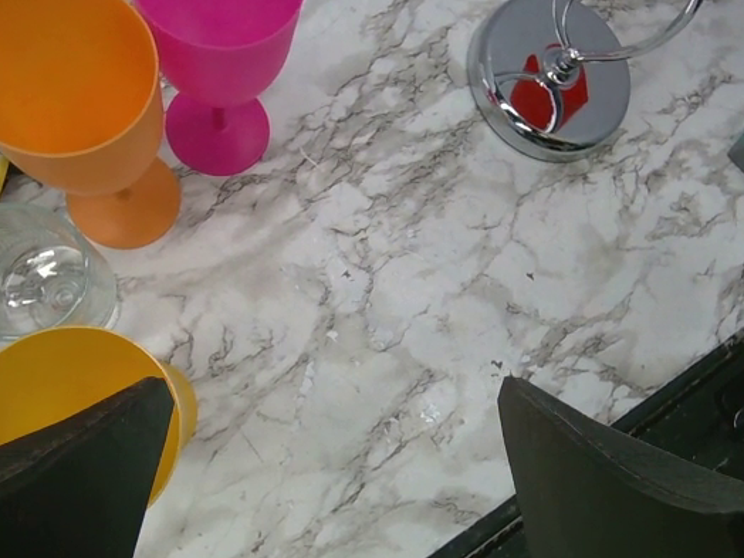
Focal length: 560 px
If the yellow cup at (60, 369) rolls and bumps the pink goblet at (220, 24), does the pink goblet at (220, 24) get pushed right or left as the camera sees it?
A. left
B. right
B
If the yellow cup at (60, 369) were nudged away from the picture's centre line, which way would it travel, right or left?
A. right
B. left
B
